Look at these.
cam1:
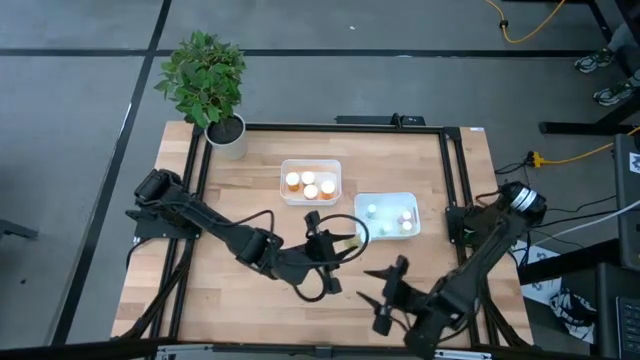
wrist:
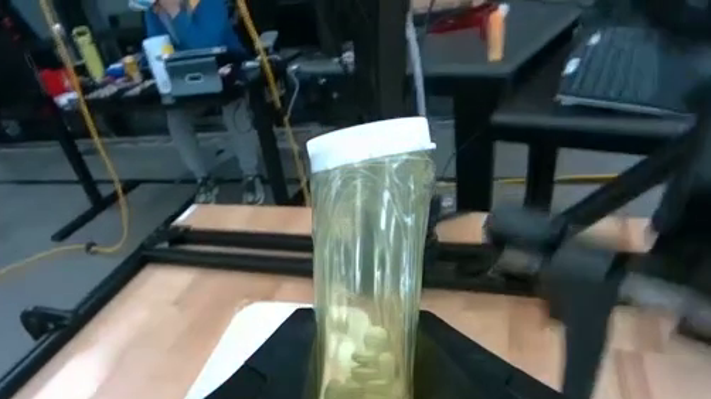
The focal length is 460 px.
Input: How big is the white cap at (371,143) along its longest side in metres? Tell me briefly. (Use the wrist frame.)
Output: The length of the white cap at (371,143) is about 0.025 m.
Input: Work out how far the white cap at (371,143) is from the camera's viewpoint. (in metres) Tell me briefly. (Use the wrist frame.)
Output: The camera is separated from the white cap at (371,143) by 0.091 m.
